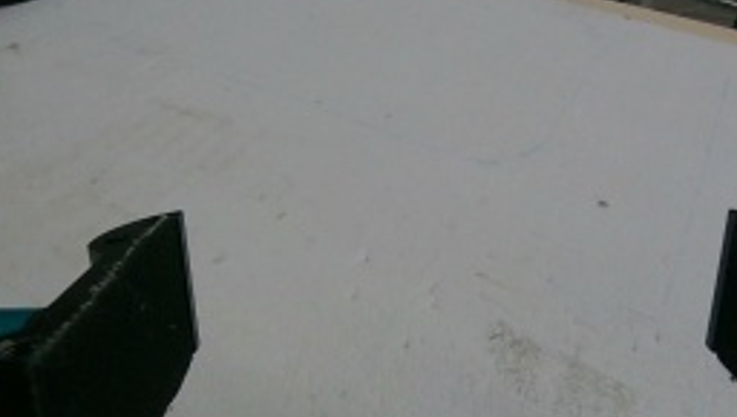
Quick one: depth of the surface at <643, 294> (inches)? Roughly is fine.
About 9 in.

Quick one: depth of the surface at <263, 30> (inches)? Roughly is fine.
About 15 in.

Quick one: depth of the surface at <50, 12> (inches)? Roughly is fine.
About 16 in.

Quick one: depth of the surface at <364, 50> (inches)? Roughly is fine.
About 14 in.

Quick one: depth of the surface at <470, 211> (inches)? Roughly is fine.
About 10 in.

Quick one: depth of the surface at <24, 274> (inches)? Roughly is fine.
About 9 in.

